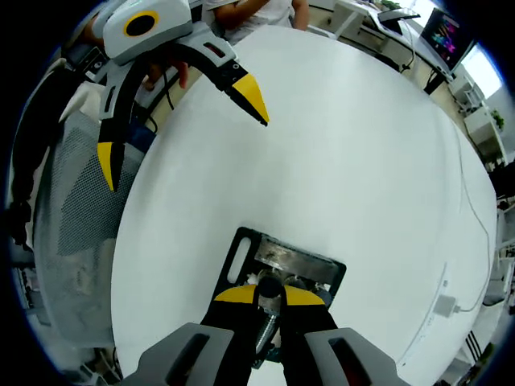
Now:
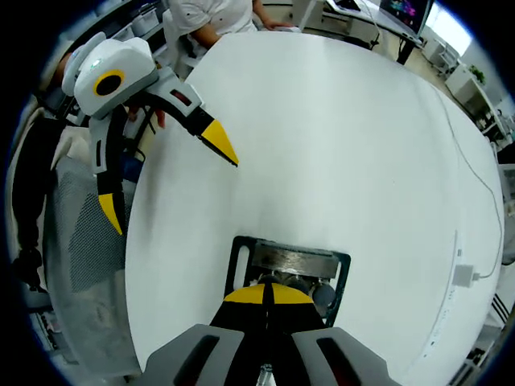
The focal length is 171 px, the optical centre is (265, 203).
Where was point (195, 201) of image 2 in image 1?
[202, 182]
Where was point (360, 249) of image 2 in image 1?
[356, 261]
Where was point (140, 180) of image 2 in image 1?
[150, 149]
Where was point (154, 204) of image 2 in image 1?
[159, 177]
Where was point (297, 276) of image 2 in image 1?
[296, 276]
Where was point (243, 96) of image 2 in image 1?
[271, 87]
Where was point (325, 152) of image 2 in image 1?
[341, 161]
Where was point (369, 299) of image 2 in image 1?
[355, 311]
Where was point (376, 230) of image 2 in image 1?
[374, 246]
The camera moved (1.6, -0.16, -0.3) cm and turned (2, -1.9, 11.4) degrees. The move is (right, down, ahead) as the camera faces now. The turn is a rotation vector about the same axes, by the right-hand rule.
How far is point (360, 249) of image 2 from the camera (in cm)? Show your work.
Match in image 1: (356, 261)
Lens distortion: too large to triangulate
Depth ≈ 17.7 cm
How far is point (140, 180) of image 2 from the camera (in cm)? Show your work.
Match in image 1: (150, 149)
Lens distortion: too large to triangulate
Depth ≈ 21.9 cm
